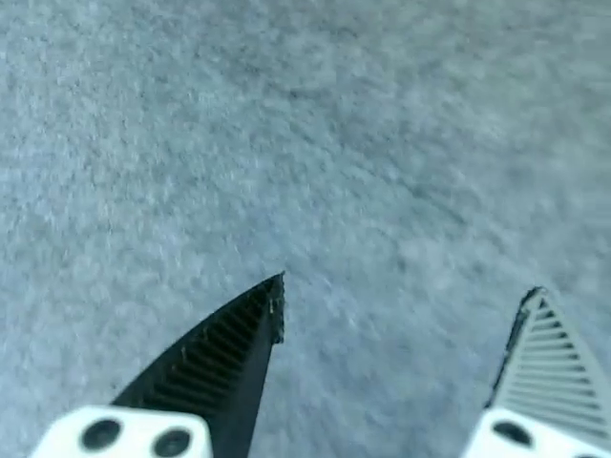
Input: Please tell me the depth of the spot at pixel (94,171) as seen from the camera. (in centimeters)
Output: Maybe 18.2 centimeters.
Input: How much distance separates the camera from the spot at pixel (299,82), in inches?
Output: The camera is 6.4 inches from the spot at pixel (299,82).
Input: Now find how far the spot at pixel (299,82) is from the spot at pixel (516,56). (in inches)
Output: Roughly 2.9 inches.
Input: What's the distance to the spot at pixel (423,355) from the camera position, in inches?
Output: 6.0 inches, roughly.
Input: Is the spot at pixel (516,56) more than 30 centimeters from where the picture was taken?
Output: No
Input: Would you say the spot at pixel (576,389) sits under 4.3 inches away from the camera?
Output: Yes
